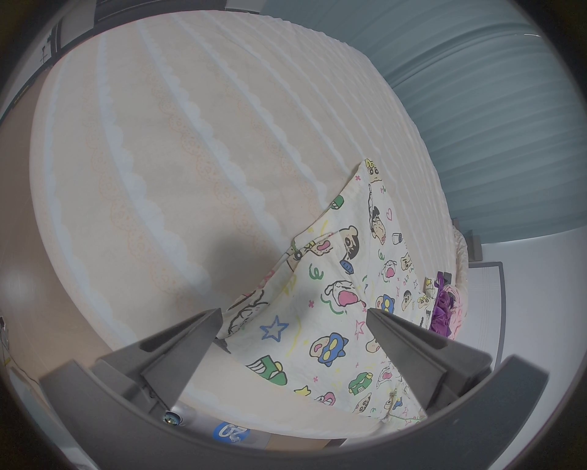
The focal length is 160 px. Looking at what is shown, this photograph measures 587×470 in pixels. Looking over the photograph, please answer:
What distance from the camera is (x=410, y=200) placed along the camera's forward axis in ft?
1.217

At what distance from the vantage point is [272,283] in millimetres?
124

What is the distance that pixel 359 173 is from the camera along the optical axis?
21.7 centimetres

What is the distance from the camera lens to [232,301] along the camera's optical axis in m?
0.118

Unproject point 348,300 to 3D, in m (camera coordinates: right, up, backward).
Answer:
(0.064, -0.074, -0.169)

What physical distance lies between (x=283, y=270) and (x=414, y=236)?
0.387 metres

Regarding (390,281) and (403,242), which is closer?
(390,281)

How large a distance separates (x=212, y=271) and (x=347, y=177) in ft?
0.694

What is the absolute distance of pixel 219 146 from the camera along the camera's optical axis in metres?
0.128

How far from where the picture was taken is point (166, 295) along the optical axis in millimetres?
92

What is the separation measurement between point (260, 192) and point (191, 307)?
0.370ft

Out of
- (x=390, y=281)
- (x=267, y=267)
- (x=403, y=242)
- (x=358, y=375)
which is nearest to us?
(x=267, y=267)

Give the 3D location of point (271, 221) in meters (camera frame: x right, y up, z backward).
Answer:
(-0.019, 0.012, -0.148)

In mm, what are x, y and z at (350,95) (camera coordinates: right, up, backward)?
(140, 339, -296)

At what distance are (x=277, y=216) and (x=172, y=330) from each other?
0.399ft

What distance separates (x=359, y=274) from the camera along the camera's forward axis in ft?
0.609

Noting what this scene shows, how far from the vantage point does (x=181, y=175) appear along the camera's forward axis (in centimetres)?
10.8

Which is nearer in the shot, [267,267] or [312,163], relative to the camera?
[267,267]

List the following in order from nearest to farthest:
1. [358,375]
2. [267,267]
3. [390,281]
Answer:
[267,267], [358,375], [390,281]

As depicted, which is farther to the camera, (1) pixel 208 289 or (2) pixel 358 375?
(2) pixel 358 375

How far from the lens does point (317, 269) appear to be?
0.154 m

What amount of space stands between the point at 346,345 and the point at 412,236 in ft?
1.056

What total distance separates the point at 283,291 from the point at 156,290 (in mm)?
100
